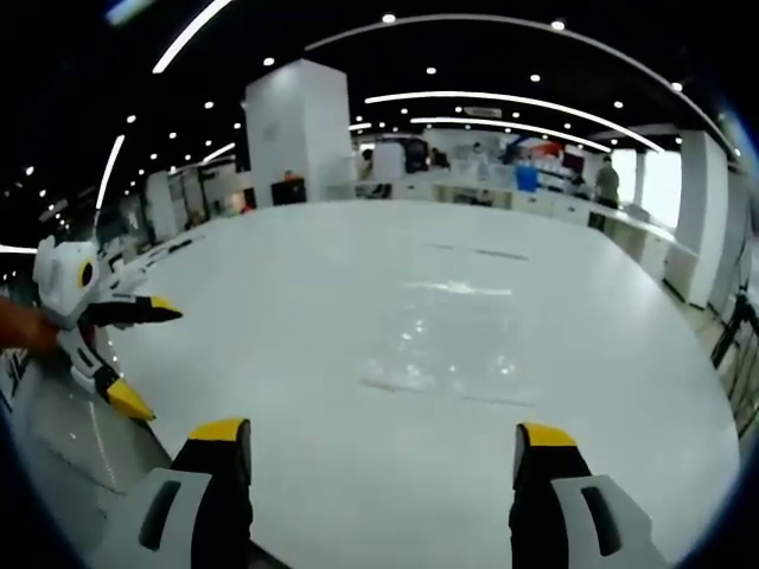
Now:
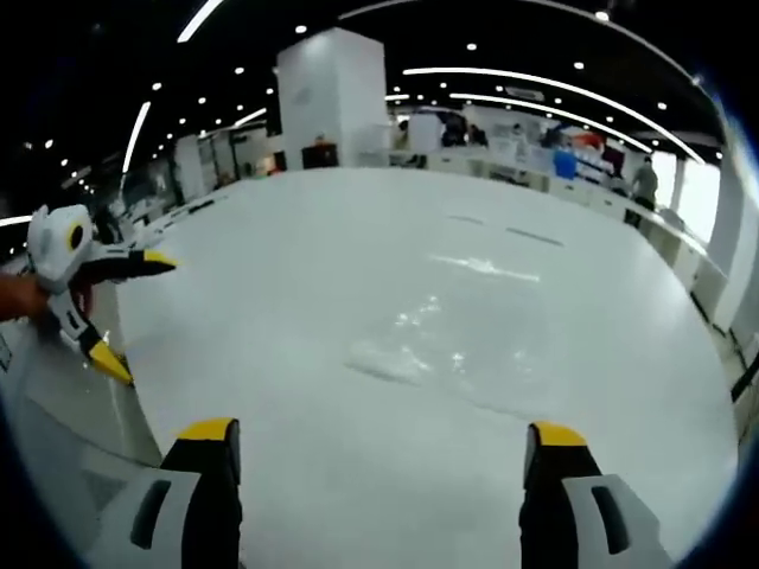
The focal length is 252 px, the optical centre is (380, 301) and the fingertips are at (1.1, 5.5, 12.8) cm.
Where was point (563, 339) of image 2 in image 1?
[537, 342]
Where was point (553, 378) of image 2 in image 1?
[532, 375]
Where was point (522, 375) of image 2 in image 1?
[506, 375]
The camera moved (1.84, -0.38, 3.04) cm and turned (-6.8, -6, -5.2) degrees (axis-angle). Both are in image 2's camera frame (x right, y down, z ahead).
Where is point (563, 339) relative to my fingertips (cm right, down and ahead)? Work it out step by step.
Match in image 1: (537, 342)
Lens distortion: too large to triangulate
Estimated depth ≈ 20.6 cm
Right of the camera ≈ 18.9 cm
Down from the camera ≈ 3.9 cm
From the fingertips = (right, down, depth) − fingertips = (18.9, 3.9, 20.6) − (1.1, 5.5, 12.8) = (17.8, -1.6, 7.8) cm
Between the fingers? no
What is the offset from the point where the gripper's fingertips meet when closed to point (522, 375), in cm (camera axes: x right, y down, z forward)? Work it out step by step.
Match in image 1: (506, 375)
Lens distortion: too large to triangulate
Estimated depth ≈ 18.1 cm
Right of the camera ≈ 12.0 cm
Down from the camera ≈ 6.2 cm
From the fingertips = (right, down, depth) − fingertips = (12.0, 6.2, 18.1) − (1.1, 5.5, 12.8) = (10.9, 0.7, 5.3) cm
Between the fingers? no
